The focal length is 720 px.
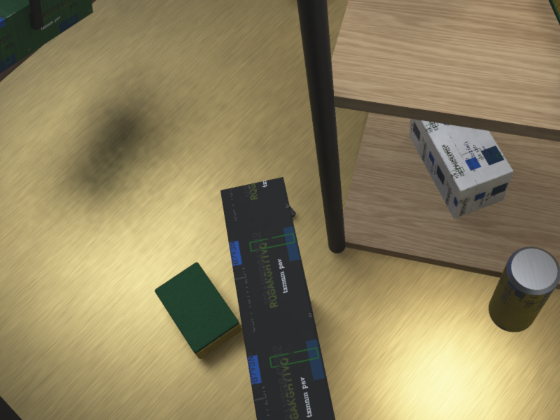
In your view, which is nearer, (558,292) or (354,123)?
(558,292)

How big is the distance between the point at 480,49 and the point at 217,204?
44.0 cm

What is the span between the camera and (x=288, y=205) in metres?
0.597

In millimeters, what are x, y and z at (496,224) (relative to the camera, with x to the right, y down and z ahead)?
(266, 18, 878)

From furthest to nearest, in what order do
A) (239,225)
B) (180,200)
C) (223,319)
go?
1. (180,200)
2. (223,319)
3. (239,225)

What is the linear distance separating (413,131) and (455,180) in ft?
0.386

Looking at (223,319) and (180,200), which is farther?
(180,200)

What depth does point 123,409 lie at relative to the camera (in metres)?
0.843

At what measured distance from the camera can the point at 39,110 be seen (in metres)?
1.059

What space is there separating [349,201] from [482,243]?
0.172m

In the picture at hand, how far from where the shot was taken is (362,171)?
0.933 m

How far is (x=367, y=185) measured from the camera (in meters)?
0.922

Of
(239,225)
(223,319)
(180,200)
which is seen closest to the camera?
(239,225)

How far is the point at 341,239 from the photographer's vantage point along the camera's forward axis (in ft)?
2.855

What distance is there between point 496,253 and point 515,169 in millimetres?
120

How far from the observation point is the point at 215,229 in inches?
36.90

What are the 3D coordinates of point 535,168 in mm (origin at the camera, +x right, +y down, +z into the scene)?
(324, -53, 906)

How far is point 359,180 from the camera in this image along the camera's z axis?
0.927 meters

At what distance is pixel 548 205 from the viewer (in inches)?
34.71

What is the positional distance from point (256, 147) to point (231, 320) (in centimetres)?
26.0

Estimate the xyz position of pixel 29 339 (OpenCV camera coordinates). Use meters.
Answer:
(-0.313, 0.163, 0.897)

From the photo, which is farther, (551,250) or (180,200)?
(180,200)

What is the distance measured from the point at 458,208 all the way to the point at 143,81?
49.9cm
